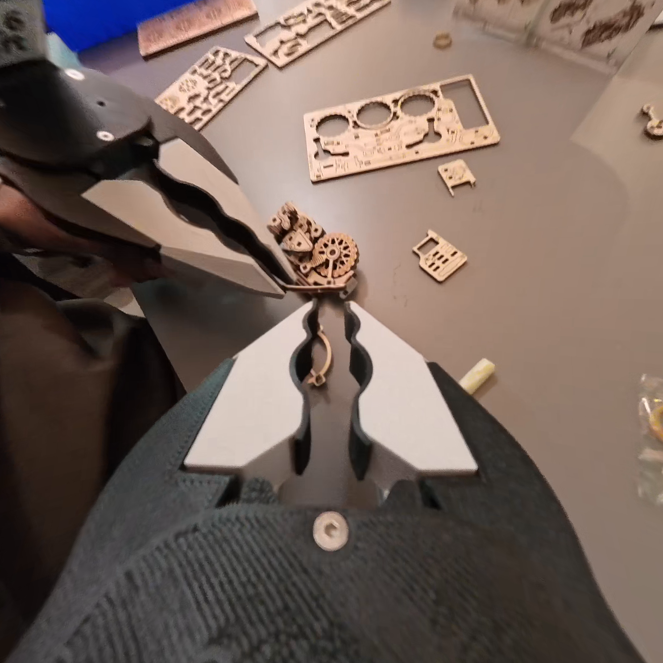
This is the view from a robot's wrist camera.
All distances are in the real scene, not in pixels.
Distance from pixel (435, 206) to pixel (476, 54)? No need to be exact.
20 centimetres
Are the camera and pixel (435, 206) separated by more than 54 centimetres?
No
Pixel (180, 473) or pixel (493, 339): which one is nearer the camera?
Pixel (180, 473)
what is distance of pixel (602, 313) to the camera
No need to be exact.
19 centimetres
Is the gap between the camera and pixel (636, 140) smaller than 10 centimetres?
No
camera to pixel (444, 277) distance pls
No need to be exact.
21 centimetres
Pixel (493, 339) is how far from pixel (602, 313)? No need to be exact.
7 centimetres
